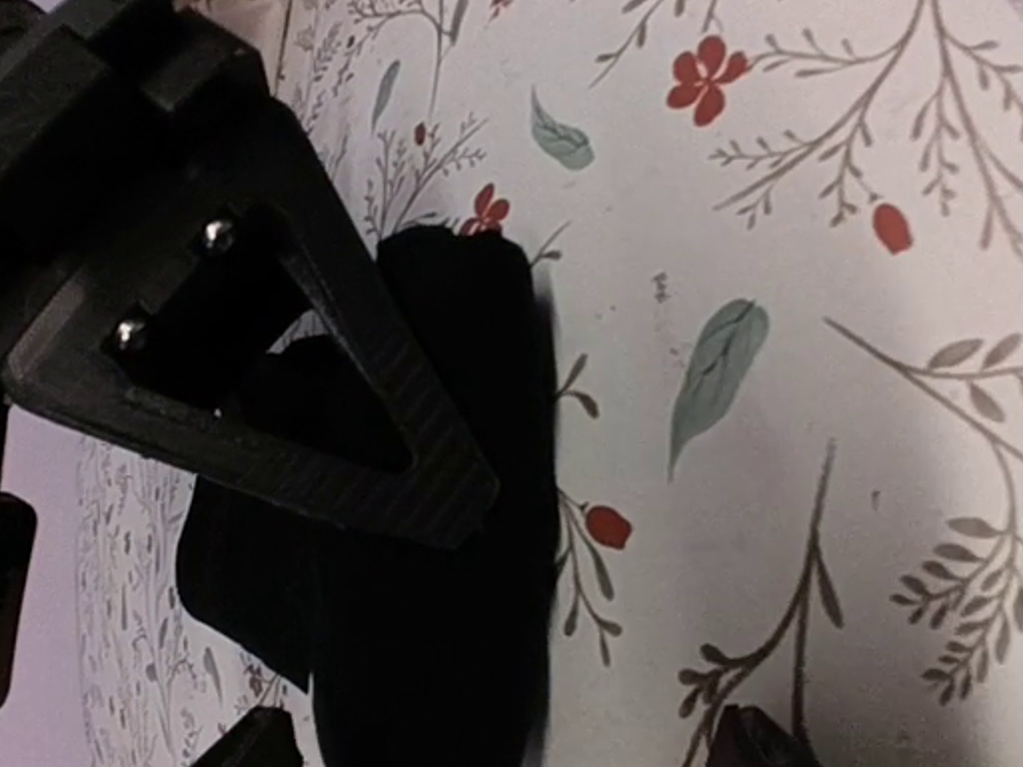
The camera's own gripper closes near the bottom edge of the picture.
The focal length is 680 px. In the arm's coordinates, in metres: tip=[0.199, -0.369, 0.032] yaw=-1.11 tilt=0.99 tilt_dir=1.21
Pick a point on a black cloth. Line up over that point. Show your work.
Black cloth: at (418, 640)
Spot straight below the gripper: (617, 712)
Offset right in the image ≈ -0.021 m
Offset up in the image ≈ 0.015 m
Image right, in the arm's axes = (cos(yaw), sin(yaw)) = (cos(-1.11), sin(-1.11)) = (0.445, -0.896)
Image up, in the arm's axes = (-sin(yaw), cos(yaw)) = (0.896, 0.445)
Move = offset right * image right + offset up * image up = -0.021 * (0.445, -0.896) + 0.015 * (0.896, 0.445) = (0.004, 0.025) m
Goal = tip + move = (0.199, -0.369) + (0.004, 0.025) = (0.203, -0.344) m
Distance to move = sqrt(0.004^2 + 0.025^2) = 0.025 m
Already lined up (within 0.02 m)? 0.025 >= 0.02, so no
